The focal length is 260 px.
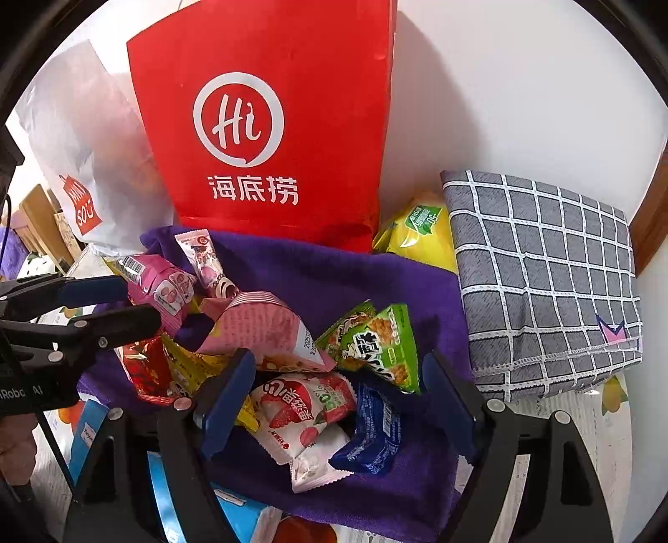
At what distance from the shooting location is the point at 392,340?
15.3 centimetres

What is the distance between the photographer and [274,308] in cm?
15.7

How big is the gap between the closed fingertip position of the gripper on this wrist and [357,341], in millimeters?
33

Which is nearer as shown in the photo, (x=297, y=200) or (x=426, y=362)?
(x=426, y=362)

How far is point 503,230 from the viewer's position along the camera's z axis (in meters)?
0.216

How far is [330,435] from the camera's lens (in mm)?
144

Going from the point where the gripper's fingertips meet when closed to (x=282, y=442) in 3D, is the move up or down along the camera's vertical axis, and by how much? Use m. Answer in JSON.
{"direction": "down", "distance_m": 0.054}

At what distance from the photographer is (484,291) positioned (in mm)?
188

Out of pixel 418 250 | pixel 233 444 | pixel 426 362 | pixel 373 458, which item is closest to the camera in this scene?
pixel 426 362

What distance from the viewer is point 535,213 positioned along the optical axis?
0.707 feet

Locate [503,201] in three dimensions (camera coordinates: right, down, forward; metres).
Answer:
(0.171, -0.087, 0.221)

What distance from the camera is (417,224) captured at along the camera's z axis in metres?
0.237

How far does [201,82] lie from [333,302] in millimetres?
220

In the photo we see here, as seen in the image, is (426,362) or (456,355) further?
(456,355)

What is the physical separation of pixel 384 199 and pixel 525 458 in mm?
322

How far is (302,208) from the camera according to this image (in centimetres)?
21.4

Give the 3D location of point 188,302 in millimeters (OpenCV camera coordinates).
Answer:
(-126, 15, 190)

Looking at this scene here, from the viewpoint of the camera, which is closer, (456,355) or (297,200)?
(456,355)

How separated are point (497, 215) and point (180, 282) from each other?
0.302 meters

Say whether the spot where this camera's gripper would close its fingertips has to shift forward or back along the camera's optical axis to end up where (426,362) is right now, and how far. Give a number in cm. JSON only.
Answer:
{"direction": "back", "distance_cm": 2.3}

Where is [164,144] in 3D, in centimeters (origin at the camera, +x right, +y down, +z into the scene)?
(-16.6, -13.3, 17.6)

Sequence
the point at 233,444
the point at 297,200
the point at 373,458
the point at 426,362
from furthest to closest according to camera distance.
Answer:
1. the point at 297,200
2. the point at 233,444
3. the point at 373,458
4. the point at 426,362

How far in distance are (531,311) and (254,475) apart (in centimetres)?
25.7

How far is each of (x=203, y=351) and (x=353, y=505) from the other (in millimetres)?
132

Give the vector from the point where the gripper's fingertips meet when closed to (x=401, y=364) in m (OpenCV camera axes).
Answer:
(0.038, 0.014, 0.027)

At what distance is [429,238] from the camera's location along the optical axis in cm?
23.1

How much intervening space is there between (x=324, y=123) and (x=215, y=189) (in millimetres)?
126
